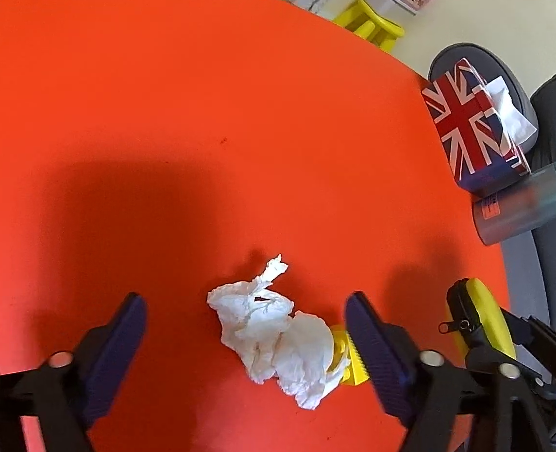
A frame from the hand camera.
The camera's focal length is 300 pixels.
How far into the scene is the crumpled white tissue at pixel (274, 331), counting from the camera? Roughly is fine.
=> Around 134mm.
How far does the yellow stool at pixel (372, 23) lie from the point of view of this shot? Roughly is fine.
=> Around 1118mm.
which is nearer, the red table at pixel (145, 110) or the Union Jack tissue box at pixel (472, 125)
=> The red table.
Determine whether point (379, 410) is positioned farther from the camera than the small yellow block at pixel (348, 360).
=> Yes.
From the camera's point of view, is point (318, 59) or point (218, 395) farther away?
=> Point (318, 59).
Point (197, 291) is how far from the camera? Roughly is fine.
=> Around 146mm.
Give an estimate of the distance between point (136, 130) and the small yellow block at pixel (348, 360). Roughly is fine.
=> Around 175mm.
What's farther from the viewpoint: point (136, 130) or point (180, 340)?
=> Point (136, 130).
